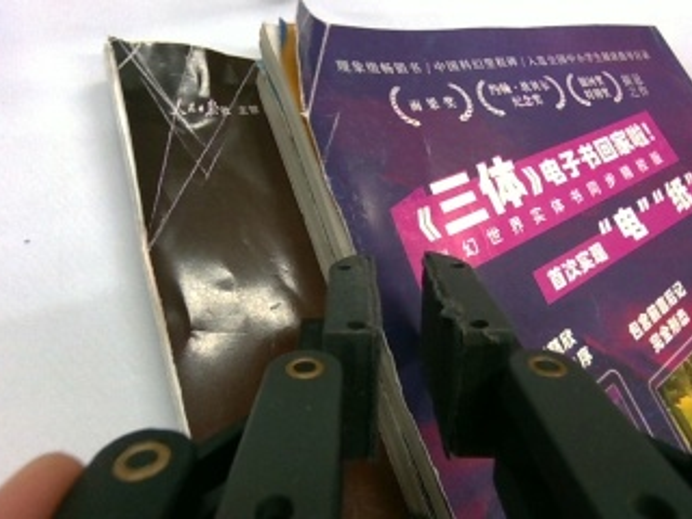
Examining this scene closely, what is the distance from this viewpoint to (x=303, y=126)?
0.114 m

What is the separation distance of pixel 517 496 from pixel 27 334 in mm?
105

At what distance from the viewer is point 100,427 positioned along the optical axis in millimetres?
103

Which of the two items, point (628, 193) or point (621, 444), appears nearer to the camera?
point (621, 444)

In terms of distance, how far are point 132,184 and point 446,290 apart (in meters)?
0.081

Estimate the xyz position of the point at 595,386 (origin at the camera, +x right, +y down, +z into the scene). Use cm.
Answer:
(3.4, 1.7, 6.2)

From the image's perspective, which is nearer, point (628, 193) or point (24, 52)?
point (24, 52)

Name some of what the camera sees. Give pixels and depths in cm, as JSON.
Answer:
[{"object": "dark book", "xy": [215, 249], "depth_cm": 11.8}]

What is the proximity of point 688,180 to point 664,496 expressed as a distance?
6.80 inches

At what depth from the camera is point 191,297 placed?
0.367 feet

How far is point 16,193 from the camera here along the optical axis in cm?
11.7

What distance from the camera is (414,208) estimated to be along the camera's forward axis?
11.4 cm

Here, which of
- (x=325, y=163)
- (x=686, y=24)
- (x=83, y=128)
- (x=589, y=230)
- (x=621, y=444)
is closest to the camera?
(x=621, y=444)

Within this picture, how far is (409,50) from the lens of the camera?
0.139 metres

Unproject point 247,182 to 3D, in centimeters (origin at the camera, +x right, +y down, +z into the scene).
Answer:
(-2.7, -2.1, 12.8)

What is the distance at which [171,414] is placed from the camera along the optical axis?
10.8 cm

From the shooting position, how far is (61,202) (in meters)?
0.119

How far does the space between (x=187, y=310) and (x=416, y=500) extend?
0.212 feet
